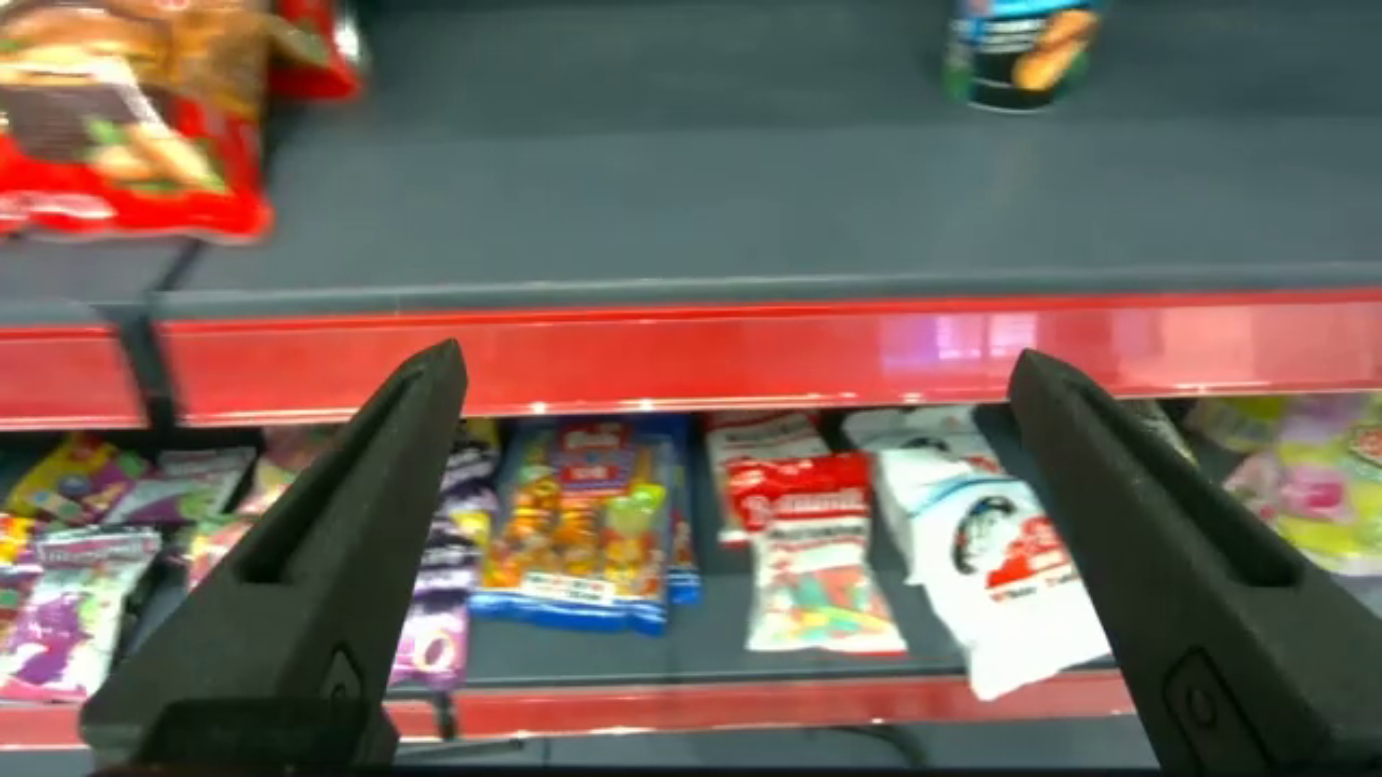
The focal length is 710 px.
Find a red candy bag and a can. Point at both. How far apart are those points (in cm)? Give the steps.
Red candy bag: at (800, 497), depth ≈ 55.4 cm
Can: at (1020, 39), depth ≈ 28.9 cm
Gap across the image ≈ 22.9 cm
Depth gap = 55.4 − 28.9 = 26.5 cm
Straight-line distance = √(gap across the image² + depth gap²) = √(22.9² + 26.5²) = 35.0 cm
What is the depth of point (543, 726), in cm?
49.7
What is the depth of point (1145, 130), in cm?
28.4
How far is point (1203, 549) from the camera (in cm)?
8.4
